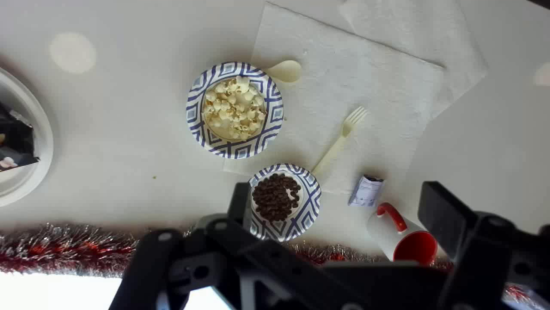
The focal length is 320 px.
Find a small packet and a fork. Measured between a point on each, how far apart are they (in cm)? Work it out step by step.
Small packet: pixel (366, 190), depth ≈ 60.5 cm
Fork: pixel (339, 140), depth ≈ 57.8 cm
Gap in the image plane ≈ 11.1 cm
Depth gap = 60.5 - 57.8 = 2.7 cm
Distance = √(gap in the image plane² + depth gap²) = √(11.1² + 2.7²) = 11.4 cm
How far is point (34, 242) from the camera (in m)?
0.492
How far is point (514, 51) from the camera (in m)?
0.598
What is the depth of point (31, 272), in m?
0.483
